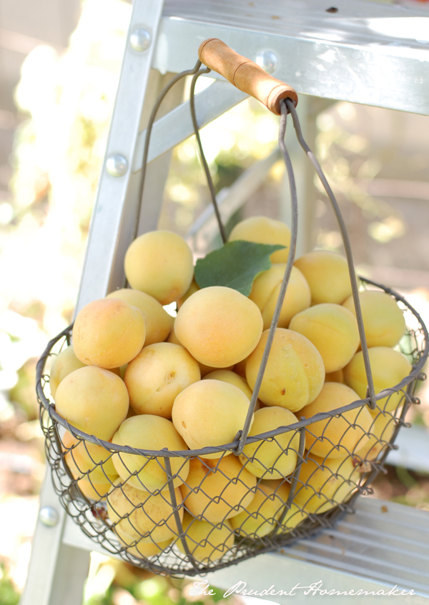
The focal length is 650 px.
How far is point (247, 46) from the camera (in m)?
0.431
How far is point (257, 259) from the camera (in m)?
0.437
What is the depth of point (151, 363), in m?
0.385
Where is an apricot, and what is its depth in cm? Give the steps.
Pixel: (219, 326)
Edge pixels: (175, 320), (261, 332)
Span in pixels = sqrt((261 - 175)^2 + (332 - 320)^2) = 87 px
Physical span: about 5.1 cm
Distance = focal length * physical span / span in pixels = 650 * 5.1 / 87 = 38.1 cm
